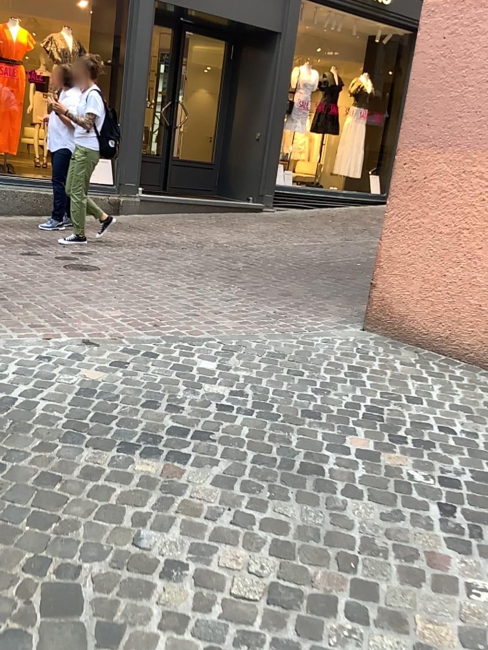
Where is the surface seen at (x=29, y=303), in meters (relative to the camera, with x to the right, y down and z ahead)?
(-1.28, -0.13, 4.56)

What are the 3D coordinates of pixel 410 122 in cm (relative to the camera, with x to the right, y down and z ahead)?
(93, -114, 447)

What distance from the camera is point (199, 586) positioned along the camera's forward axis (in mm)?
2144

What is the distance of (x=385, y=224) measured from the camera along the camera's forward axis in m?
4.59

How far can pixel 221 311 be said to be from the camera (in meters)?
4.79

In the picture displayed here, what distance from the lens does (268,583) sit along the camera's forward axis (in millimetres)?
2194

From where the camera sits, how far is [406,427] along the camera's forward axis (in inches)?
131

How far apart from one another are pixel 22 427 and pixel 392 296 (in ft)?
8.14

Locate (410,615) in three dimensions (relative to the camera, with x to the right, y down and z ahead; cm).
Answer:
(46, 81, 213)

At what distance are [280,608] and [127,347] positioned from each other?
2.11m

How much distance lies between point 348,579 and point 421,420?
4.33 ft

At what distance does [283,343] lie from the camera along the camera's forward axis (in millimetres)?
4289

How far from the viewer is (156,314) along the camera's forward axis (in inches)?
181

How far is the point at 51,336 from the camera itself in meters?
3.99

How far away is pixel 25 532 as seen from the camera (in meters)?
2.27
